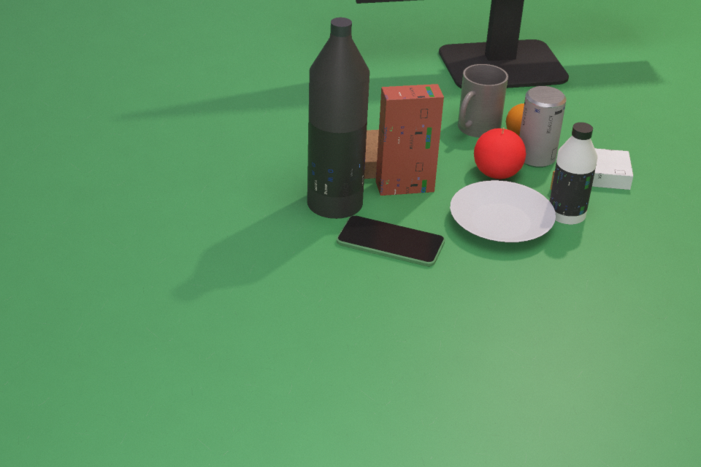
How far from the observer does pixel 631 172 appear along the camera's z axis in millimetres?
1813

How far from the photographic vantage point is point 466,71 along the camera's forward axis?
191.6 centimetres

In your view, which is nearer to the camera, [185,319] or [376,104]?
[185,319]

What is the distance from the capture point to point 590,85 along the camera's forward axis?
6.880ft

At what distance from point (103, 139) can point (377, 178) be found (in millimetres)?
475

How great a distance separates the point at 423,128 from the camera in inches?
67.65

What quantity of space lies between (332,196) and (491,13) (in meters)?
0.606

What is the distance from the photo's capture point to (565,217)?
173.3cm

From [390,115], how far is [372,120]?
0.897 ft

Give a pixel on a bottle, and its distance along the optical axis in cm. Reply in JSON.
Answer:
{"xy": [337, 125], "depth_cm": 162.8}

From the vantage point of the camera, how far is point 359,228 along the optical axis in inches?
66.78

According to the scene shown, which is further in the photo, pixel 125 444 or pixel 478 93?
pixel 478 93

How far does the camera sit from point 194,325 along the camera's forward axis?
1519mm

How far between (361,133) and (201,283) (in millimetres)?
322

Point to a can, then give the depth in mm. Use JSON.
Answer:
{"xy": [542, 125], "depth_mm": 1812}

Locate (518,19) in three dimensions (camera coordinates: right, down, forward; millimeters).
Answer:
(315, -401, 2097)

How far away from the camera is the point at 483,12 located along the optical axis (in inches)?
91.75

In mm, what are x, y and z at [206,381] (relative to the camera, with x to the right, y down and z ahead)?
(-185, 190, 1434)
